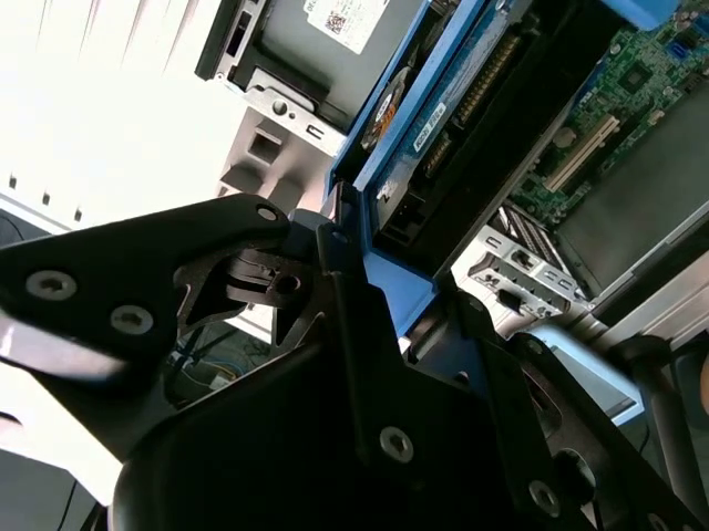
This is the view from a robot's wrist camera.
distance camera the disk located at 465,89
around 12.1 centimetres
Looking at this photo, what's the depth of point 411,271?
around 13.3 centimetres
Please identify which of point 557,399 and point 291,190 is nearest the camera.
point 557,399
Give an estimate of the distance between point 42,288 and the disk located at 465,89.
around 10.9 centimetres
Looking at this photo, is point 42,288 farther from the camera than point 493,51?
no
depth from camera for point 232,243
around 9.6 centimetres
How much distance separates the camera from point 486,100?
around 11.9 centimetres
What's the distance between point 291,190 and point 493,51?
around 37.2 centimetres
